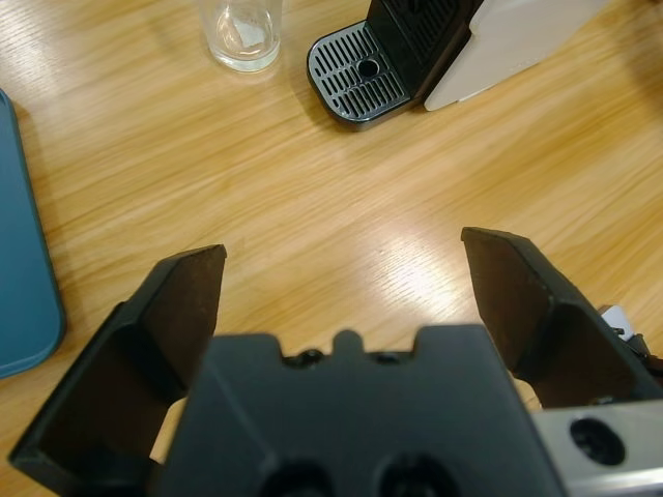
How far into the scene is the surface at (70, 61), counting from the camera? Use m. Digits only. 0.254
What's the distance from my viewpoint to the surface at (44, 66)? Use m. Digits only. 0.249
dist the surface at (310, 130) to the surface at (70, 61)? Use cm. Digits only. 21.1
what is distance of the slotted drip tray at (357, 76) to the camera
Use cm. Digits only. 27.4
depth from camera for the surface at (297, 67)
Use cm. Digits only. 29.0
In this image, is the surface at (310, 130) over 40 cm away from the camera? Nope.
